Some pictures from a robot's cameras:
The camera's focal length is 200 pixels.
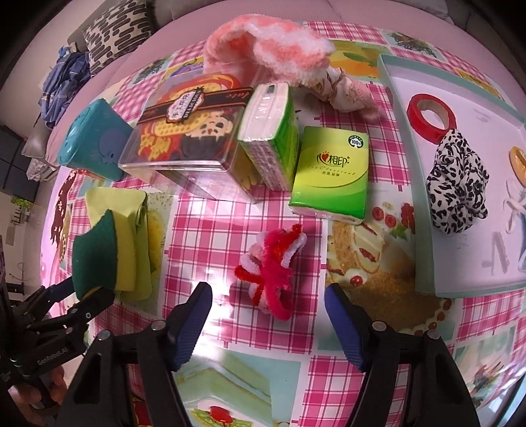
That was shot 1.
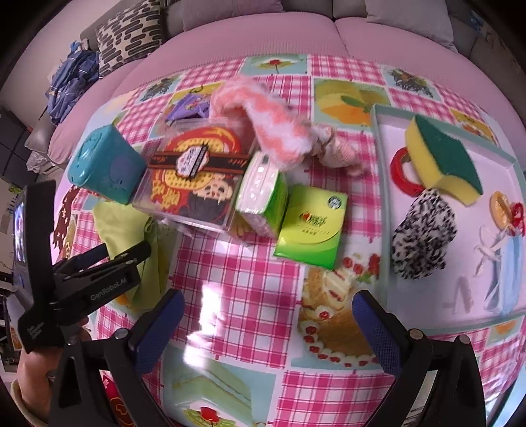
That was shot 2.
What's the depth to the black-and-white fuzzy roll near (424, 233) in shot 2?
Around 12.1 cm.
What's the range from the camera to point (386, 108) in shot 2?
I'd estimate 17.0 cm.
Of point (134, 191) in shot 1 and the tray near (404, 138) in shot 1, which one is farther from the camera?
It would be point (134, 191) in shot 1.
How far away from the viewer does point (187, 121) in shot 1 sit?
Around 10.5 cm.
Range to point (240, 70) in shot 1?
I'd say 11.0 cm.
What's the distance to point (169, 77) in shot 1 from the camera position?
Estimated at 12.6 cm.
